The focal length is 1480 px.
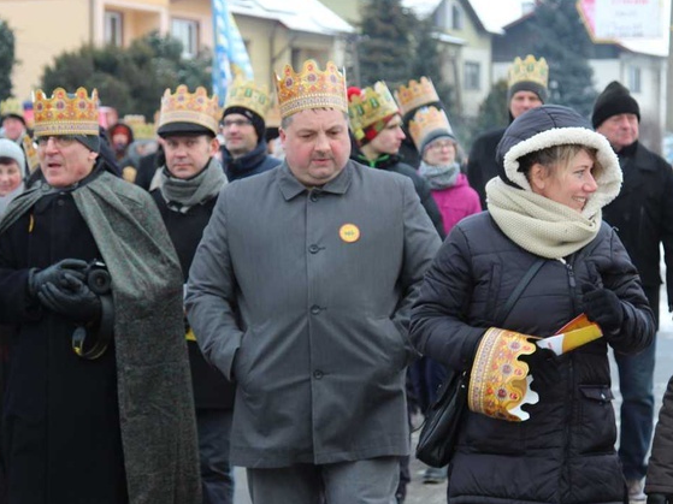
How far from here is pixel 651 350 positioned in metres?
7.70

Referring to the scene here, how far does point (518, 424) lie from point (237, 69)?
495 inches

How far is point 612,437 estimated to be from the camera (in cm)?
443

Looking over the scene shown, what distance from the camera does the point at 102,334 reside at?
5.42 m

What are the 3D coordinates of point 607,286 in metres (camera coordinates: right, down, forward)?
(0.82, 0.11, 4.47)

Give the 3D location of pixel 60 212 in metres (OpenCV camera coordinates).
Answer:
(-1.03, -0.15, 5.53)

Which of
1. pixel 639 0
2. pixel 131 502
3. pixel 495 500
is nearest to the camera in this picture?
pixel 495 500

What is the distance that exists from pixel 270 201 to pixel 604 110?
9.81ft

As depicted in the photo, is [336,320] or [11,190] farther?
[11,190]

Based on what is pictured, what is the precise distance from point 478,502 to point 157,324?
5.68 ft

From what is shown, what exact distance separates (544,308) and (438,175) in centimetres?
452

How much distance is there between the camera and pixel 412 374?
8.53 meters

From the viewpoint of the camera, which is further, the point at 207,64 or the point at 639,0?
the point at 207,64

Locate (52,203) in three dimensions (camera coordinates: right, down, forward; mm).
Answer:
(-1064, -180, 5541)

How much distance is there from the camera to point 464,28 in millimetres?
78950

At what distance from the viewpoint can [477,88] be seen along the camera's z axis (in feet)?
258

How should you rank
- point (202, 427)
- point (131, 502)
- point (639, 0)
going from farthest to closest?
point (639, 0) > point (202, 427) > point (131, 502)

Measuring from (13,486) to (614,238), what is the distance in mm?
2401

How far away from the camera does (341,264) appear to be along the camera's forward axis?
16.1 ft

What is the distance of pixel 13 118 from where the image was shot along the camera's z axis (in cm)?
1375

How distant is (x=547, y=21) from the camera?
66750 millimetres

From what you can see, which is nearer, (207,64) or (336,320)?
(336,320)

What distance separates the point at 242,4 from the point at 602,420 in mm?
52738
